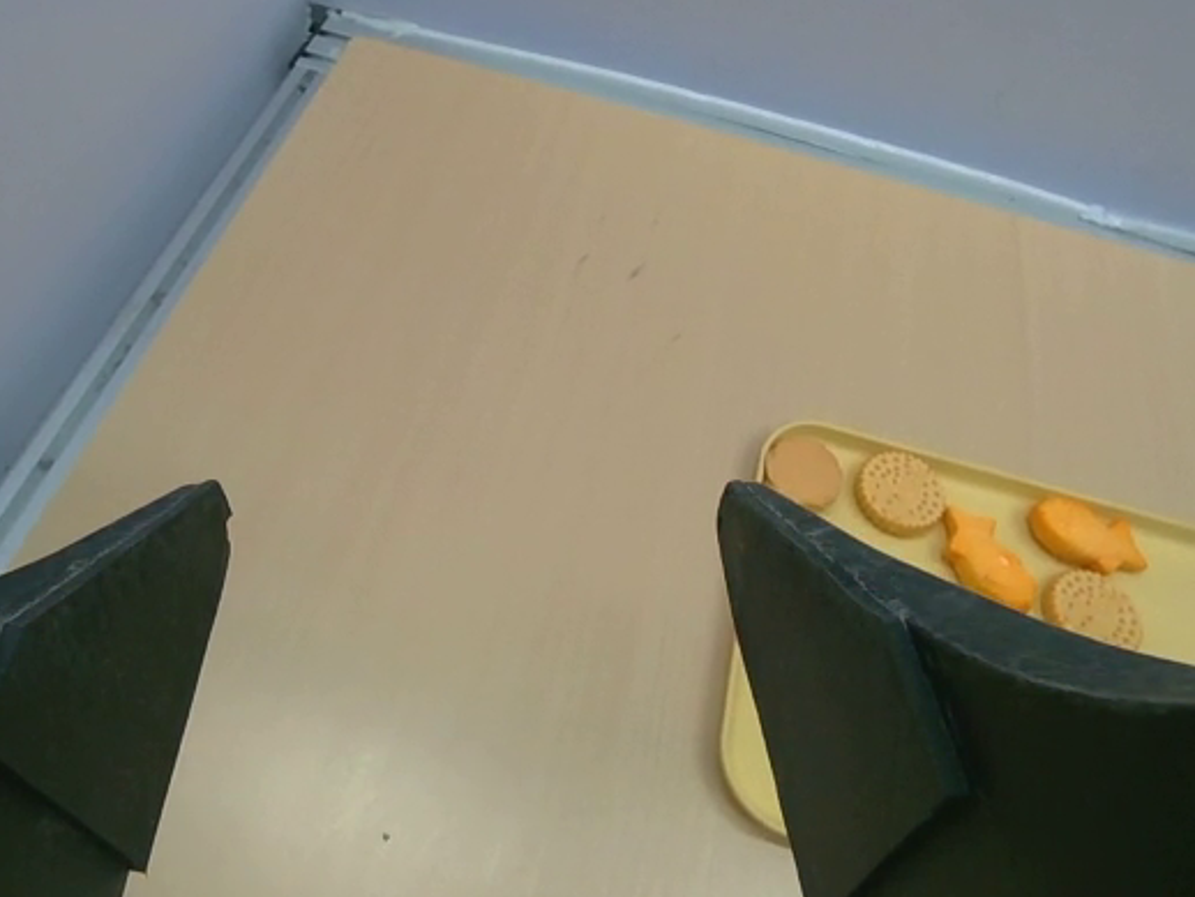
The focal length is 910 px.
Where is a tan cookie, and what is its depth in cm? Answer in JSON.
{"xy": [900, 492], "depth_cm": 49.0}
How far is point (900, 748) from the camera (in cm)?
8.5
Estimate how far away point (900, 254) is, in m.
0.607
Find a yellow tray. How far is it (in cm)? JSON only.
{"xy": [1186, 596], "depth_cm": 48.2}
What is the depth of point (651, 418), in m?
0.516
